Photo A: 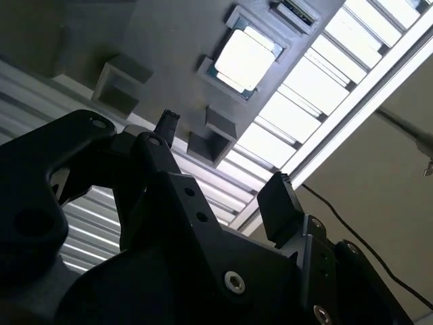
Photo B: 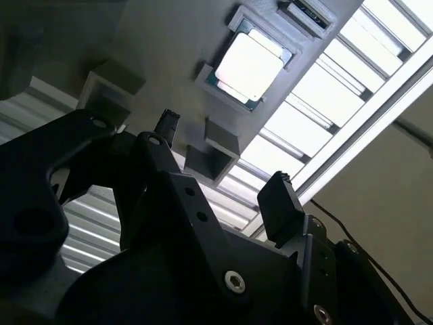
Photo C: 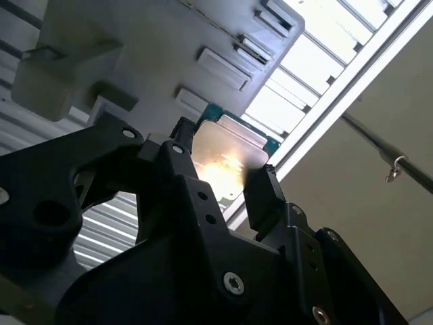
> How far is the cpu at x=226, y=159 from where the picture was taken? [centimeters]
About 14 cm from the camera.
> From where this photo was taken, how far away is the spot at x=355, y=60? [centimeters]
Approximately 29 cm.
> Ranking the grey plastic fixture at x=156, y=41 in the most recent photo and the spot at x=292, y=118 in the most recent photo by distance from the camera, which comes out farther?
The more distant is the spot at x=292, y=118 in the most recent photo.
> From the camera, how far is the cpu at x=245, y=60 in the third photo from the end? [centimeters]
Roughly 23 cm.
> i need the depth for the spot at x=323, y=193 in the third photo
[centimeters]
141 cm.
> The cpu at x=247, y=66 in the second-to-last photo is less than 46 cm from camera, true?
Yep.
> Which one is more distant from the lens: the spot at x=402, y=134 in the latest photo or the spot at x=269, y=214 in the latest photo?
It's the spot at x=402, y=134 in the latest photo.
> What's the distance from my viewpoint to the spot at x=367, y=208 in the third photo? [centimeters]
The camera is 146 cm from the spot at x=367, y=208 in the third photo.
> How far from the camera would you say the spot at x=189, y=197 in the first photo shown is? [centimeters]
8 cm or so.
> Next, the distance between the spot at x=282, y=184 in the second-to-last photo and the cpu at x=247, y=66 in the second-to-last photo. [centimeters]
~11 cm
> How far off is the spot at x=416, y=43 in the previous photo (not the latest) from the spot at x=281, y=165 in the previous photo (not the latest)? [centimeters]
~15 cm
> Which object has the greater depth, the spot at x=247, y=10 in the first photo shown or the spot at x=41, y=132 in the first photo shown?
That's the spot at x=247, y=10 in the first photo shown.
